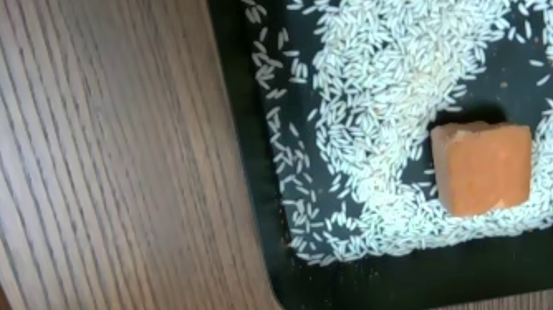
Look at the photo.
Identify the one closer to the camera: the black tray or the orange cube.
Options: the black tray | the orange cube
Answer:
the orange cube
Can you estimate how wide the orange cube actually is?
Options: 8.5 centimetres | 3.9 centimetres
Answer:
3.9 centimetres
